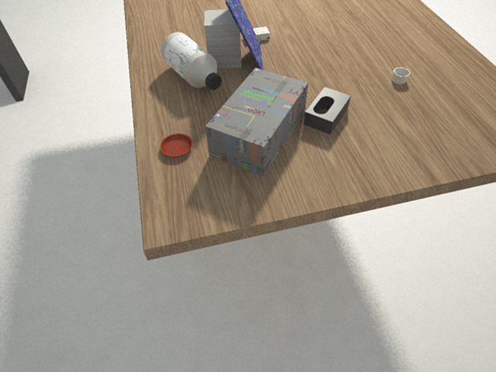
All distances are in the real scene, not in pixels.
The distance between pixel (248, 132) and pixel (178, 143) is 0.15 m.
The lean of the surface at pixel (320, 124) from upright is 0°.
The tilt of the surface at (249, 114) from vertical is 90°.
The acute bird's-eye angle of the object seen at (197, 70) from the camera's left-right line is 53°.
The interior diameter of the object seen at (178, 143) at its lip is 0.05 m.
